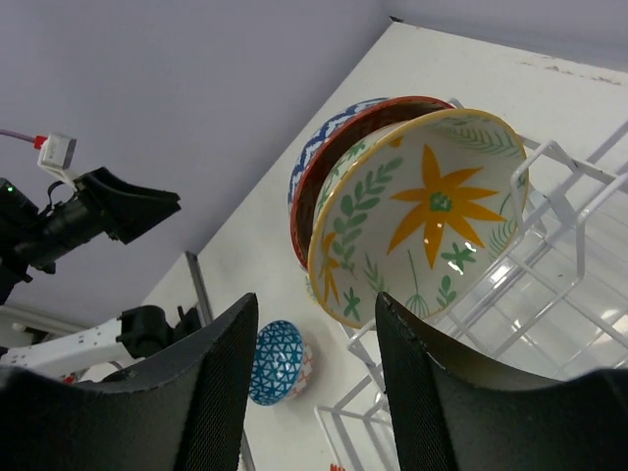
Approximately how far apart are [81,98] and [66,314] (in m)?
0.527

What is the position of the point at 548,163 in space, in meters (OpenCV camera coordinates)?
(0.270, -0.094, 0.457)

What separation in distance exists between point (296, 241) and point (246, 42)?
71.8cm

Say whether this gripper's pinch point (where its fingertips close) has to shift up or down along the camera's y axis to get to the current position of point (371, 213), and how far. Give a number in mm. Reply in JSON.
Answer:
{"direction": "up", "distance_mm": 34}

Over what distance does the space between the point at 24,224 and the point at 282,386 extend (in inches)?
15.70

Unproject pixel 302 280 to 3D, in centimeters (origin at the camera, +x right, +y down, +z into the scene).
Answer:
(-3.2, 6.5, 65.4)

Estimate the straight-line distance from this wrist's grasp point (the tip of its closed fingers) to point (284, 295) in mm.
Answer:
527

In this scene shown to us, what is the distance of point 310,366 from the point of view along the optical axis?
516 millimetres

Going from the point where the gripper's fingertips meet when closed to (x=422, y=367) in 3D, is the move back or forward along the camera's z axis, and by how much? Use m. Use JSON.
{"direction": "back", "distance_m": 0.067}

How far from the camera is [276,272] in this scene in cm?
71.0

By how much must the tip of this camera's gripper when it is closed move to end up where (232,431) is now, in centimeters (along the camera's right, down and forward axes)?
(-2.2, 3.1, -5.1)

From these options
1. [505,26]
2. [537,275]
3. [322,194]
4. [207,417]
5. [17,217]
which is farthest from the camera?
[505,26]

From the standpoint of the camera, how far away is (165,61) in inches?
28.97

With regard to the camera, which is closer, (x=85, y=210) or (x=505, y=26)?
(x=85, y=210)

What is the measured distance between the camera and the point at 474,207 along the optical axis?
220 millimetres

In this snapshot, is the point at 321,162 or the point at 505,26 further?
the point at 505,26

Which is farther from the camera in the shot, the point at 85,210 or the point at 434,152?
the point at 85,210

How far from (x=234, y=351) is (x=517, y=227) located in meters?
0.174

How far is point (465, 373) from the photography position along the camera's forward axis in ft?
0.234

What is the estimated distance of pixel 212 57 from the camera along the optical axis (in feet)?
2.514

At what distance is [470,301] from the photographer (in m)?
0.448

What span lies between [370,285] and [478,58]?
54.6cm

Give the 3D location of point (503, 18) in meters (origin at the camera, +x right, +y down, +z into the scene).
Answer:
(0.270, -0.332, 0.567)

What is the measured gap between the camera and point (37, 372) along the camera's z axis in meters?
0.625

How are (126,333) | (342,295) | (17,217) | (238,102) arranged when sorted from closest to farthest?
1. (342,295)
2. (17,217)
3. (126,333)
4. (238,102)

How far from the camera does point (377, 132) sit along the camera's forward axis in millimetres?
171

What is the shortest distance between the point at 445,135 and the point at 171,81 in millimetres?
720
